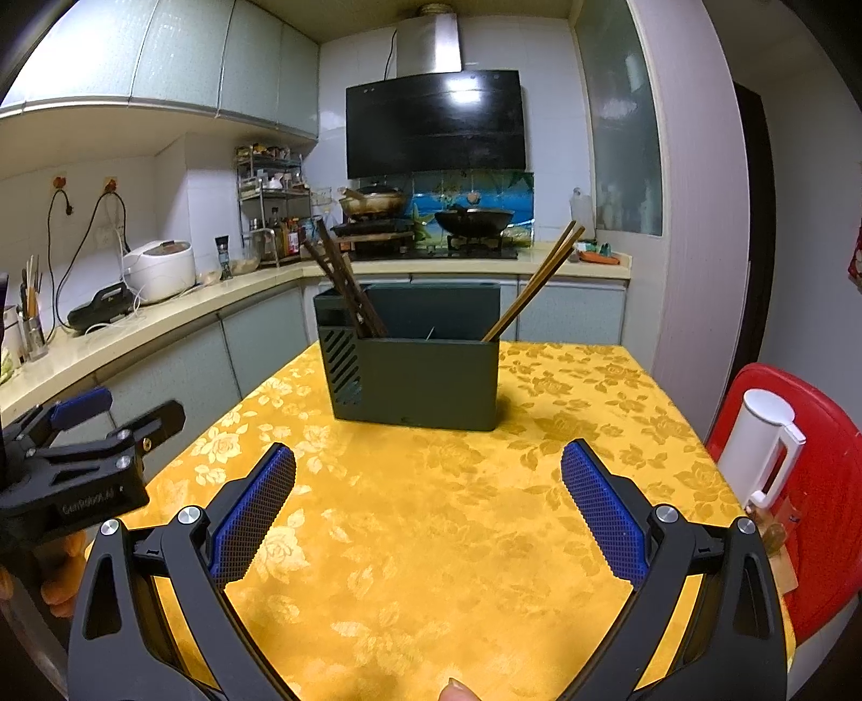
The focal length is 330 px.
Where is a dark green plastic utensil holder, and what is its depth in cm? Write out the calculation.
Position in the image: (429, 376)
Opposite edges: (407, 283), (407, 425)
Apparent span = 425 - 283 = 142 px
Real span ≈ 17.0 cm
Depth = focal length × real span / apparent span = 330 × 17.0 / 142 = 39.5 cm
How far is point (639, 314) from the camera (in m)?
0.869
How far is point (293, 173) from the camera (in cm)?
144.5
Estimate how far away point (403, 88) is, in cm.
119.4
